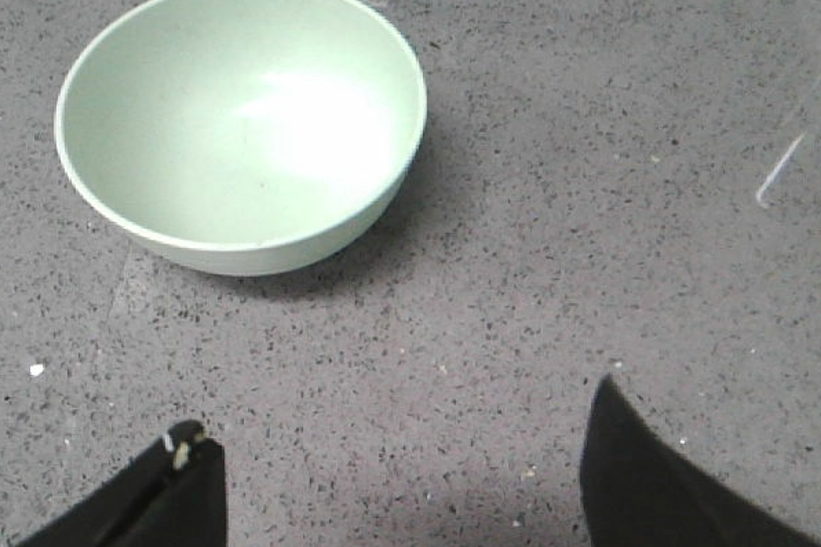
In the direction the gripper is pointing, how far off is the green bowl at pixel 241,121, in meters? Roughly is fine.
0.22 m
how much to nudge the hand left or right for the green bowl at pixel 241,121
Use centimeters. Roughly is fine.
left 7 cm
